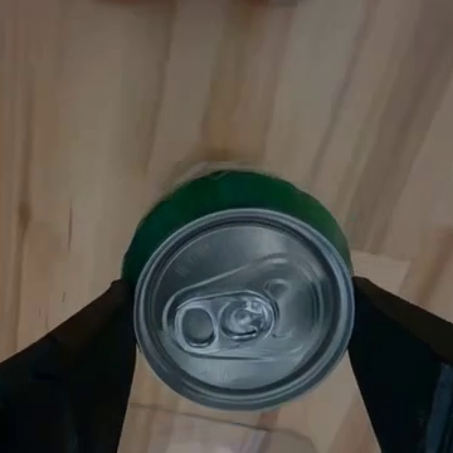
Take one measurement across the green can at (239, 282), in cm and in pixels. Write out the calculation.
Actual span ≈ 6.0 cm
Edges: (216, 171), (267, 408)
Span in the image = √((267 - 216)² + (408 - 171)²) = 242 px
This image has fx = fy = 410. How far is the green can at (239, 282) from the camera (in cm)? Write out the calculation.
Distance from the camera = focal length · actual span / span in the image = 410 · 6.0 / 242 = 10.2 cm
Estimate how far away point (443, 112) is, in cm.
20.8
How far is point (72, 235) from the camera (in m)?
0.240
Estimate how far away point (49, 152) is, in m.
0.224
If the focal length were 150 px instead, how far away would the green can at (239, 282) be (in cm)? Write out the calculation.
Distance from the camera = focal length · actual span / span in the image = 150 · 6.0 / 242 = 3.7 cm
